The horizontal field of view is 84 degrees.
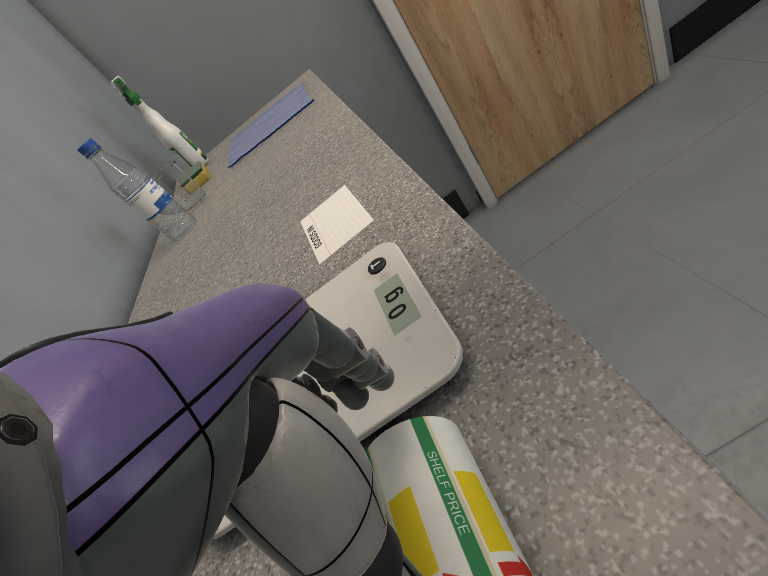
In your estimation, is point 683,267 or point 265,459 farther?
point 683,267

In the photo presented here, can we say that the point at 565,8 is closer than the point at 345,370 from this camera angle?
No

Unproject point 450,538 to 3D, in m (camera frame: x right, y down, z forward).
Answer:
(0.025, 0.096, 0.164)

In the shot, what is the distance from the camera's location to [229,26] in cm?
132.5

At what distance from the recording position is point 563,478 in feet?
0.666

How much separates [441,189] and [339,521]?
5.959 feet

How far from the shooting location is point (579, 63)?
5.392 feet

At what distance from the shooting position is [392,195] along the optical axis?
47.2 centimetres

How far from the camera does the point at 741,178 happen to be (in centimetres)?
128.9

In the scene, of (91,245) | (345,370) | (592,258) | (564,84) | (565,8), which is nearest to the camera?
(345,370)

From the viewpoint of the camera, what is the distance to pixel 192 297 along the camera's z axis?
0.611m

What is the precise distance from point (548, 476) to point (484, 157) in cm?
169.6

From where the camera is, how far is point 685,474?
17.9 centimetres

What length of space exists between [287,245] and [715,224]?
129.6 cm

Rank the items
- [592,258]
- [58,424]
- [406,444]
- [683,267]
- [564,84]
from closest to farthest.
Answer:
[58,424] → [406,444] → [683,267] → [592,258] → [564,84]

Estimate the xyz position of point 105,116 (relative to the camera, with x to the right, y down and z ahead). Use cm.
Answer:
(-74.0, -45.6, 113.9)

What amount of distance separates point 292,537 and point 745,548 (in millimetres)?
172

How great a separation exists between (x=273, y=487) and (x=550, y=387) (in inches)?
7.50

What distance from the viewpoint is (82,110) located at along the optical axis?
1050mm

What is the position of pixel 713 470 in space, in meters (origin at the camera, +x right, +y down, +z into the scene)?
(0.134, 0.074, 0.175)

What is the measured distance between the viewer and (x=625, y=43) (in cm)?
165.0

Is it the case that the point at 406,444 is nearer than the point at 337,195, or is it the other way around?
the point at 406,444

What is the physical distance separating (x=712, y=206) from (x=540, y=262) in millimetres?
513
